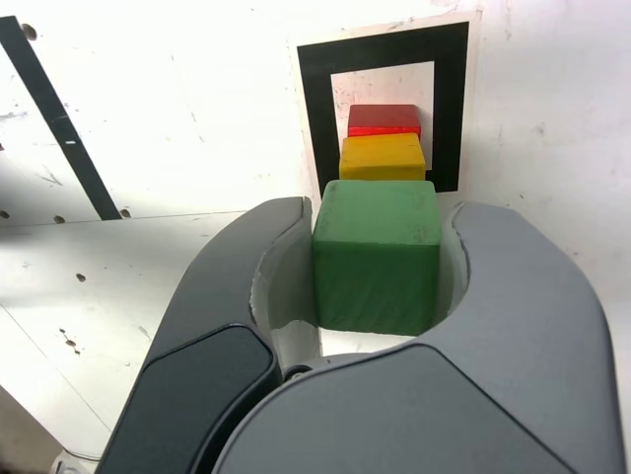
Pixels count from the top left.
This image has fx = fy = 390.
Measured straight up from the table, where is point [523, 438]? 22.1cm
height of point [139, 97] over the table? 0.0cm
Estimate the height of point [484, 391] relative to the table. 21.5cm
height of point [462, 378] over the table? 21.3cm
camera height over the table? 24.9cm
